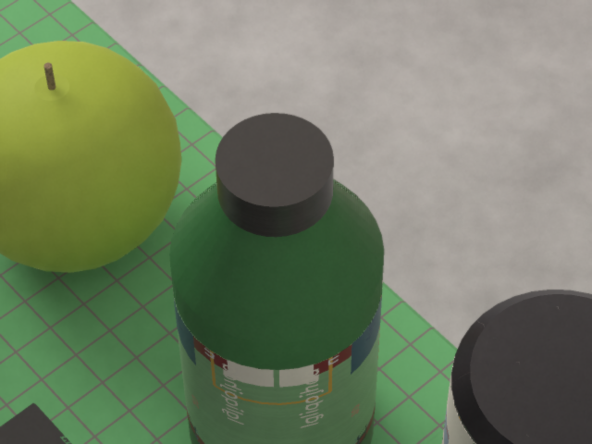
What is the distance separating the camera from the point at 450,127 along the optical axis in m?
1.41

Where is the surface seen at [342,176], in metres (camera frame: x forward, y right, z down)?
(1.386, 0.037, -0.037)

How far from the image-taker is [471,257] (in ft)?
4.39

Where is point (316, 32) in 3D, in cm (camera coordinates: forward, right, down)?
(147.5, 1.8, -16.1)

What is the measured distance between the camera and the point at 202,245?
455 millimetres

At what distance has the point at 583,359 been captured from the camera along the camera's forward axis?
1.323 ft

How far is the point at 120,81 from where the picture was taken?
544mm

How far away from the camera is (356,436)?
0.52 metres

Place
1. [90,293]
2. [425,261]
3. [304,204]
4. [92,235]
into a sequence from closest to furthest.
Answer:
[304,204] < [92,235] < [90,293] < [425,261]

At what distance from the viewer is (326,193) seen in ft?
1.43

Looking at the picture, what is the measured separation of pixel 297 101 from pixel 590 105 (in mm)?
242

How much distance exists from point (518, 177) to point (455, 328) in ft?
0.51

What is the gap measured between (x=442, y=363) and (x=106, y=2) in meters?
0.99

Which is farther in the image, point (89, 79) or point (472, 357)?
point (89, 79)

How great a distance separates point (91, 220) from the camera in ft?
1.76

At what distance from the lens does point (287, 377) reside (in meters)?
0.47

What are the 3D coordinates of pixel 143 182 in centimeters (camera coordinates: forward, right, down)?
(54.1, -4.8, -1.2)

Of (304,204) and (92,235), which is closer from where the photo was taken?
(304,204)

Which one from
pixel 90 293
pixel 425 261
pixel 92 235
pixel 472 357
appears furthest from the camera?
pixel 425 261

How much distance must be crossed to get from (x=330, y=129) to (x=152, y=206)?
871 mm

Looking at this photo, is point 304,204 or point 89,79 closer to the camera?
point 304,204

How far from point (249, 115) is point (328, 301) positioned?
3.208 feet

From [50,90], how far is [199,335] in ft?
0.36
